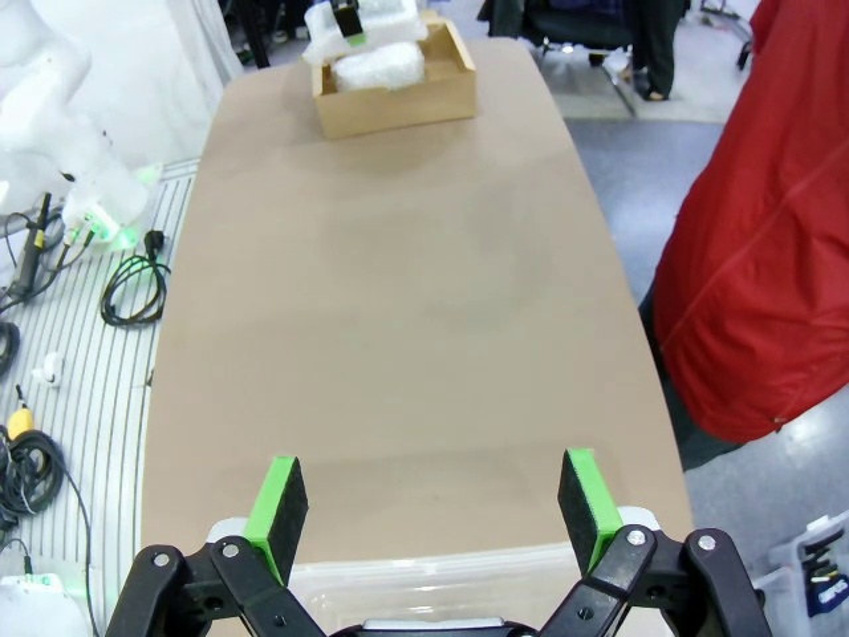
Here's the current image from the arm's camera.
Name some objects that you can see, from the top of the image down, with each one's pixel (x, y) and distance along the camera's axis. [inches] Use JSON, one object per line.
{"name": "black office chair", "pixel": [548, 24], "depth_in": 69.9}
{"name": "bubble wrap package", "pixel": [397, 65], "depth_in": 27.9}
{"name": "cardboard box", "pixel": [449, 92], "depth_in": 26.2}
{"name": "coiled black cable", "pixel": [154, 240], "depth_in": 31.0}
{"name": "coiled black cable", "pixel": [33, 470], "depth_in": 23.2}
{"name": "clear plastic container", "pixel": [525, 585], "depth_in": 16.0}

